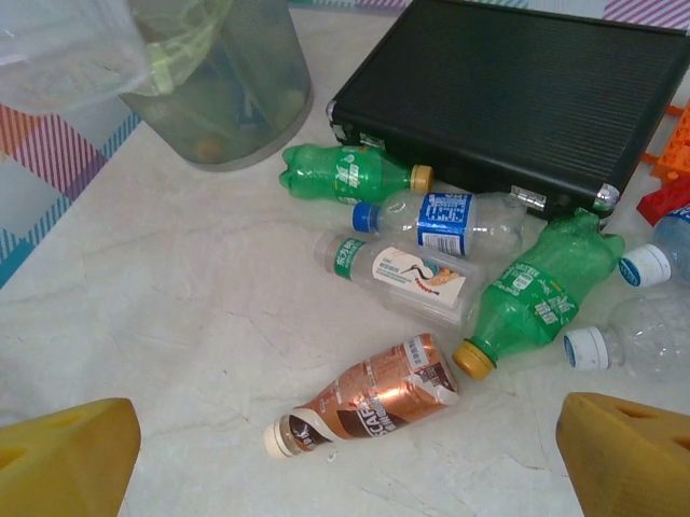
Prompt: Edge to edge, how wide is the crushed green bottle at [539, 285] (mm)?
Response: 60 millimetres

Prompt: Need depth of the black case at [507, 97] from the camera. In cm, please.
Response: Close to 40.1 centimetres.

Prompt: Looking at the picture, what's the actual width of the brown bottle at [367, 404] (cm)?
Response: Just about 5.3 centimetres.

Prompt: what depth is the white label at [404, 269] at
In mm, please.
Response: Around 353 millimetres.

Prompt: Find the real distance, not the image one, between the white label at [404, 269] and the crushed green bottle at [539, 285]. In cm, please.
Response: About 10.3 centimetres apart.

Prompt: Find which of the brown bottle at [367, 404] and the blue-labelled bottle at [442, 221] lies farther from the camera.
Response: It would be the blue-labelled bottle.

